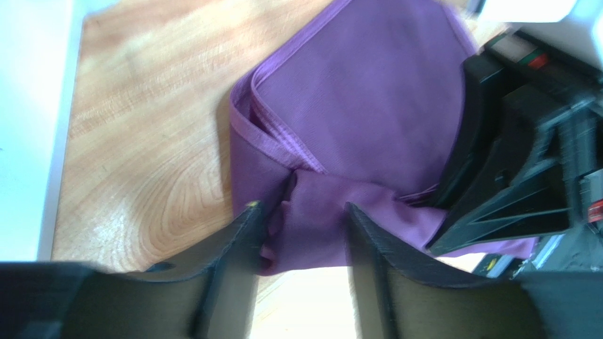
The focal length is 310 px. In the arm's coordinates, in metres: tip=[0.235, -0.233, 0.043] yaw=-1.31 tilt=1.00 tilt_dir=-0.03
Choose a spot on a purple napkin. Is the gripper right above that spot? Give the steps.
Purple napkin: pixel (346, 107)
Going straight down, the gripper lands at: (292, 209)
Gap right in the image ≈ 0.042 m
Gap up in the image ≈ 0.063 m
Image right, in the arm's axes = (cos(yaw), sin(yaw)) = (cos(-1.31), sin(-1.31)) = (0.258, -0.966)
Image up, in the arm's axes = (-sin(yaw), cos(yaw)) = (0.966, 0.258)
Move = gap right × image right + gap up × image up = 0.042 × (0.258, -0.966) + 0.063 × (0.966, 0.258) = (0.072, -0.024) m
Target = tip + move = (0.235, -0.233) + (0.072, -0.024) = (0.307, -0.257) m
Distance to move = √(0.072² + (-0.024)²) = 0.076 m
Lined up (within 0.02 m)? 0.076 ≥ 0.02, so no
